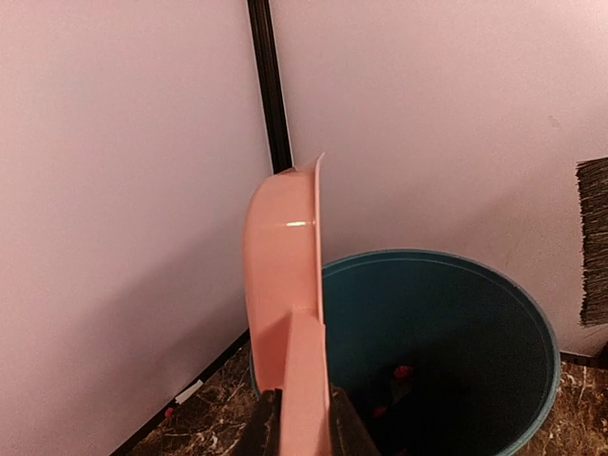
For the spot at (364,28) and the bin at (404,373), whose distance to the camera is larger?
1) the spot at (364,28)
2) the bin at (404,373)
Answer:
1) the spot at (364,28)
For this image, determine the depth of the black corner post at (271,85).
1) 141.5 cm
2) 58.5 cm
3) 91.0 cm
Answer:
2) 58.5 cm
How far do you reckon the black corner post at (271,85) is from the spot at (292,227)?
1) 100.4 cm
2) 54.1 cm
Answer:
2) 54.1 cm
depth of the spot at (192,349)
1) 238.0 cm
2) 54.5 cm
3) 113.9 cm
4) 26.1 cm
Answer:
2) 54.5 cm
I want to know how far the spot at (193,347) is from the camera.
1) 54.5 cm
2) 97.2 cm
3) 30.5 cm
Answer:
1) 54.5 cm
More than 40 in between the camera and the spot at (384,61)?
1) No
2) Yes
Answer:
1) No
